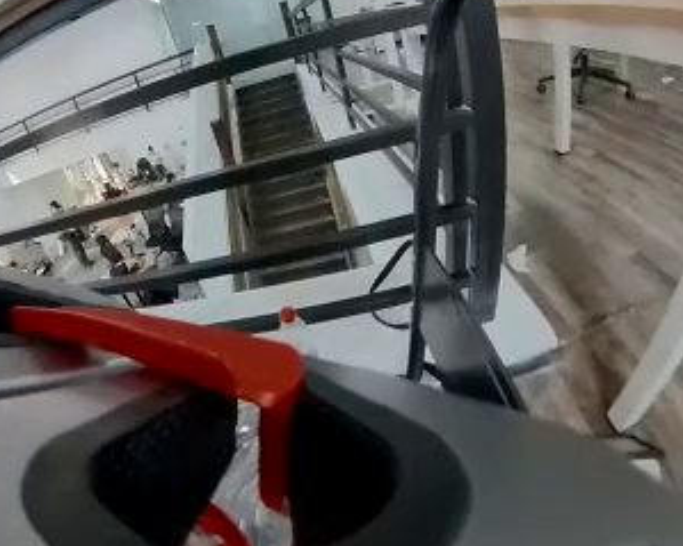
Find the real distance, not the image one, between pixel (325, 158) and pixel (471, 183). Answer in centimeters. 28.7
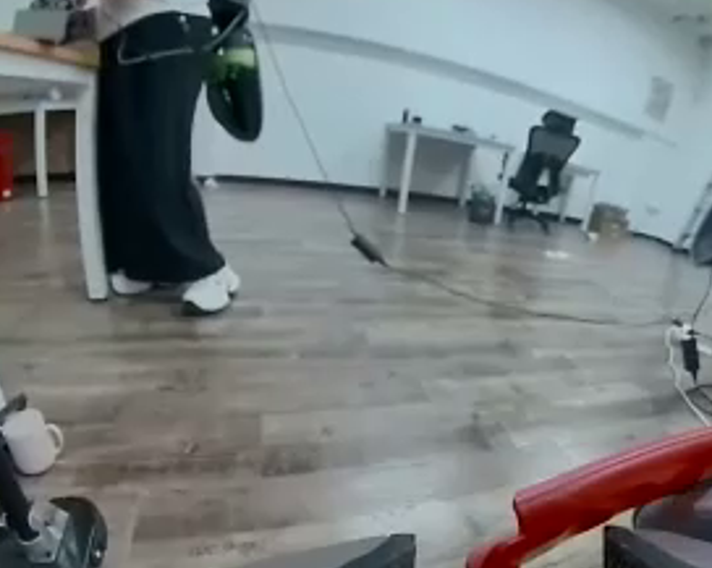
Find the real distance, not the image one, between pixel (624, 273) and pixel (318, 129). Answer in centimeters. 308.9
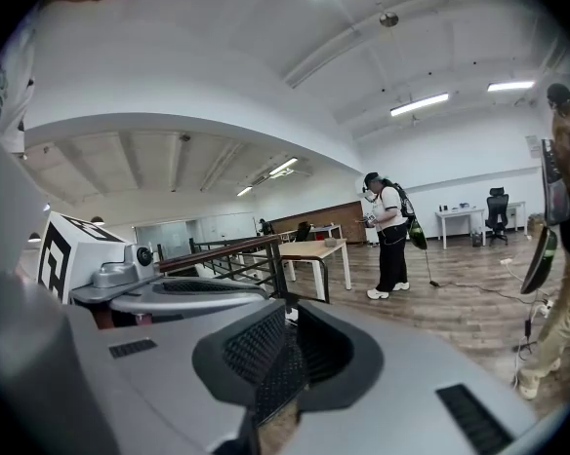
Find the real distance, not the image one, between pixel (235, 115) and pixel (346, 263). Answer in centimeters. 222.5
